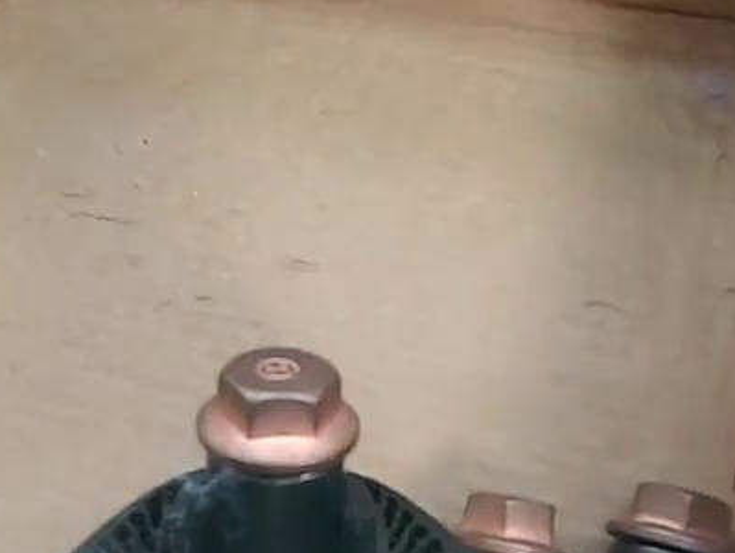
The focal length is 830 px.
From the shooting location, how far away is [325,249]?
0.177 metres

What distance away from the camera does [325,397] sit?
0.108 m

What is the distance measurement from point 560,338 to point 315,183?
6.1 cm

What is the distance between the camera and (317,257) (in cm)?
17.6

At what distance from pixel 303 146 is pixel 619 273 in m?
0.073

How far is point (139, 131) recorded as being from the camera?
19.4cm

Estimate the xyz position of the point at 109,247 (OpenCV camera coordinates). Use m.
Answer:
(-0.057, -0.006, 0.185)

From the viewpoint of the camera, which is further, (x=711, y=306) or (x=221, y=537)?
(x=711, y=306)

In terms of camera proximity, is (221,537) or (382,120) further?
(382,120)

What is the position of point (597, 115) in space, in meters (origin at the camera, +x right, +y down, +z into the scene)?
(0.049, -0.034, 0.182)

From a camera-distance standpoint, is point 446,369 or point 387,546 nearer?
point 387,546

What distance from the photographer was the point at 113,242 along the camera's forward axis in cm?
18.5

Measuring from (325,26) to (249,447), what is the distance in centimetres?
12.1

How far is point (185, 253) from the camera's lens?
0.181 metres

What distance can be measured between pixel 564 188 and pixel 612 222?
0.012 m

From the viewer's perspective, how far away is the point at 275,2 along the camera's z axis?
201 millimetres

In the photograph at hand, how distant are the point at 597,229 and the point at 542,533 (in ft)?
0.215

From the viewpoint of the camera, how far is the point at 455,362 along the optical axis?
16.7 centimetres

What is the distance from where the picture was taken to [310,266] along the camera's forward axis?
0.176 metres

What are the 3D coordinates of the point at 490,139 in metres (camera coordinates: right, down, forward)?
(0.026, -0.029, 0.183)

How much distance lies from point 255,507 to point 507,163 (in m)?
0.101

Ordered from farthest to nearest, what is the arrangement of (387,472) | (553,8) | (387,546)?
1. (553,8)
2. (387,472)
3. (387,546)

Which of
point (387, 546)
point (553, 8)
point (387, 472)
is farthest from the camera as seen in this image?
point (553, 8)
